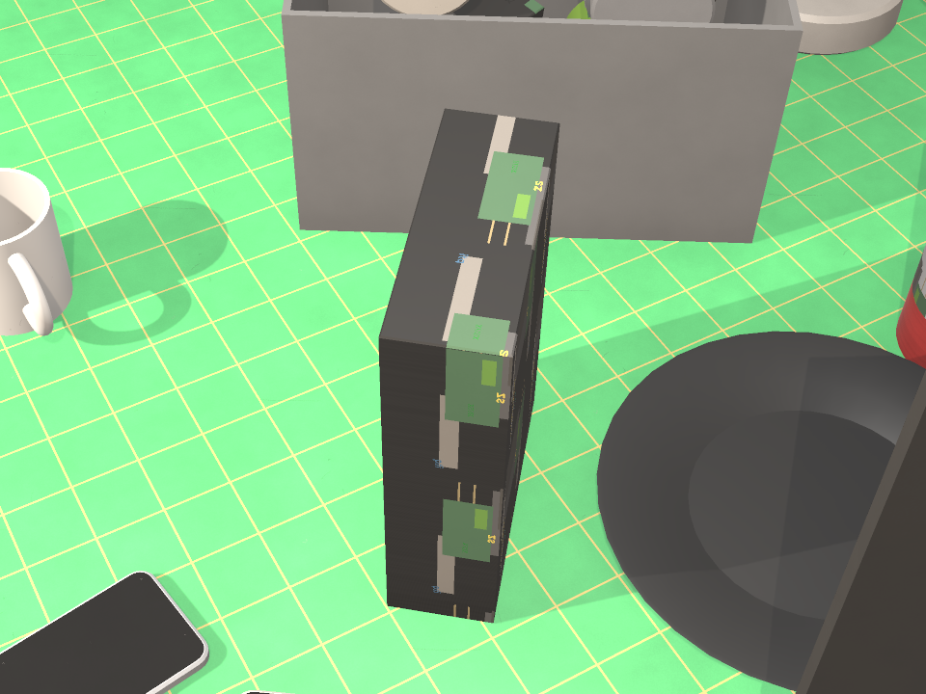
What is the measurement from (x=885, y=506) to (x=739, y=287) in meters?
0.46

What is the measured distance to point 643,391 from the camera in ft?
2.76

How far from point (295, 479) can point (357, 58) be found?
250 mm

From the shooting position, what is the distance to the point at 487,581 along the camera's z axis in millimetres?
723

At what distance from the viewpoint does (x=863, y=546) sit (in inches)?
19.55

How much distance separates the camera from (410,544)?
710 millimetres

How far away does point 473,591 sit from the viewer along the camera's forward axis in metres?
0.73

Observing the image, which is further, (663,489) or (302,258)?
(302,258)

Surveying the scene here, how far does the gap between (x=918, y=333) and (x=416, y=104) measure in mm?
333

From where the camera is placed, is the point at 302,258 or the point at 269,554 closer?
the point at 269,554

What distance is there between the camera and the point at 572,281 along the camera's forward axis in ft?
3.02

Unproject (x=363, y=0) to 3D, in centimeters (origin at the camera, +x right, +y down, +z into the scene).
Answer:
(-7.3, -25.3, 104.4)

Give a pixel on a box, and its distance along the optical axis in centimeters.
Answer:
(464, 360), 60.1 centimeters

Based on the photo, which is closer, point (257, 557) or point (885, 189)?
point (257, 557)

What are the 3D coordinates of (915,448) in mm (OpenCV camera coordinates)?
(143, 32, 452)

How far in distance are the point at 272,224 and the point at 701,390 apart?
1.007ft

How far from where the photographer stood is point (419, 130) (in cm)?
88.3

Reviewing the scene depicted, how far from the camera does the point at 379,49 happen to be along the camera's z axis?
0.84 m
